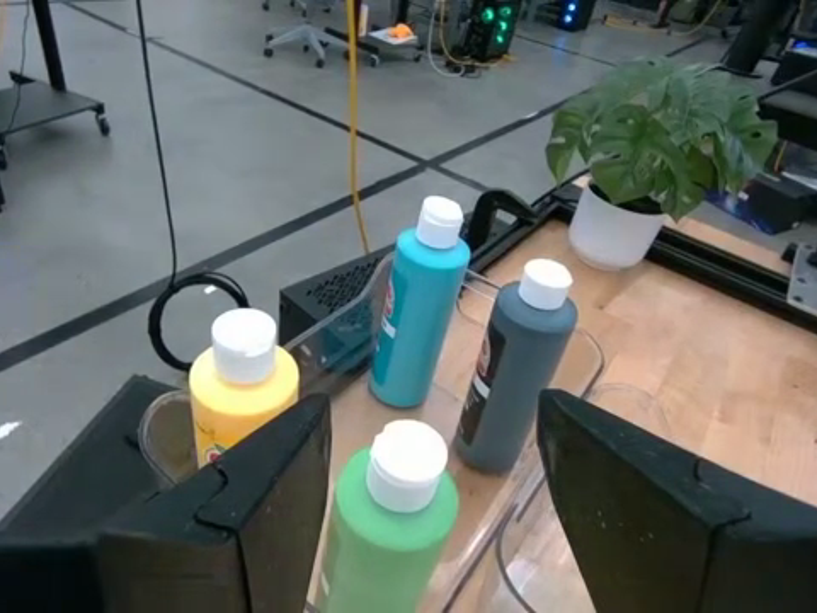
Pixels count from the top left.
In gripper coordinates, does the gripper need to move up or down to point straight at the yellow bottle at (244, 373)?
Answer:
Down.
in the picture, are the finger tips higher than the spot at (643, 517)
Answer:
Yes.
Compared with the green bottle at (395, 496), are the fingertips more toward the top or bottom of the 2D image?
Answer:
Top.
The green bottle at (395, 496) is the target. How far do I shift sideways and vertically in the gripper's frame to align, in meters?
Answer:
Left: 0.004 m, then down: 0.073 m.
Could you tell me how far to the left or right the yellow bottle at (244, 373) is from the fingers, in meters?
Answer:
Left: 0.068 m.
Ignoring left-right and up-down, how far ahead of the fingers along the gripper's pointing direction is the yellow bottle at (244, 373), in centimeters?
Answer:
11.4 cm.
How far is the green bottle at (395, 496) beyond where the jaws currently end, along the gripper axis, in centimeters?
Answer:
6.5 cm.
